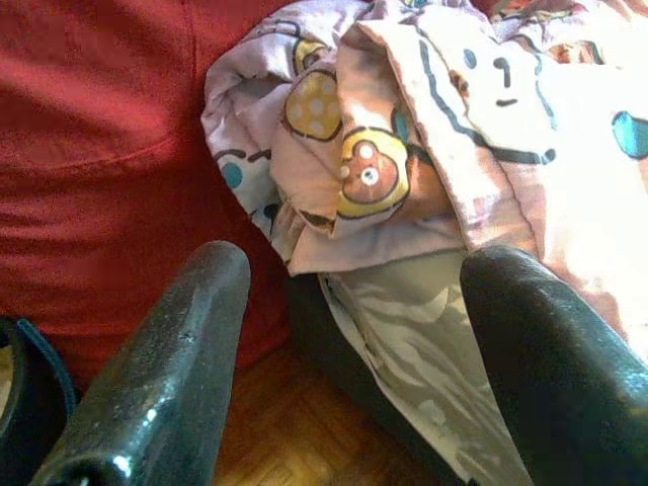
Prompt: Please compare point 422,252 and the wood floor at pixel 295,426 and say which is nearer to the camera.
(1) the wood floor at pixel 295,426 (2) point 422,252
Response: 2

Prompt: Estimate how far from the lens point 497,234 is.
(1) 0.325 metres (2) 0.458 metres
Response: 1

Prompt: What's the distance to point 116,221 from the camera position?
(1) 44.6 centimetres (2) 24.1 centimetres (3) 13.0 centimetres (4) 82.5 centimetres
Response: 1

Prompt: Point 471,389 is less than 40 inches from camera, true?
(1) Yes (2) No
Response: 1

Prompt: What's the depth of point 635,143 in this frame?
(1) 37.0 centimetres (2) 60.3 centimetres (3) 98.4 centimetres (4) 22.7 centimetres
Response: 1

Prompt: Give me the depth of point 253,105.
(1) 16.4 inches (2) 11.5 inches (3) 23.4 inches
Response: 1

